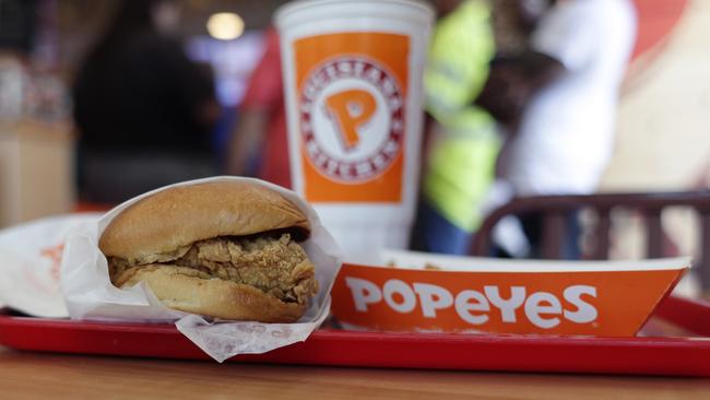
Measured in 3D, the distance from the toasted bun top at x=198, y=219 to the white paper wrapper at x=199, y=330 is 6.3 cm.
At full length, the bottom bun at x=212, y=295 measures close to 10.3 cm.
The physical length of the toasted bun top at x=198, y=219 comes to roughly 11.0 cm.
